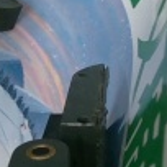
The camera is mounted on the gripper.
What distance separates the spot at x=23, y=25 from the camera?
17.9 centimeters.
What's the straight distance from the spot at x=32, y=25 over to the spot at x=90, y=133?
11.0 centimeters.
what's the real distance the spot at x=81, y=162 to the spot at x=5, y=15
11.2 centimeters.
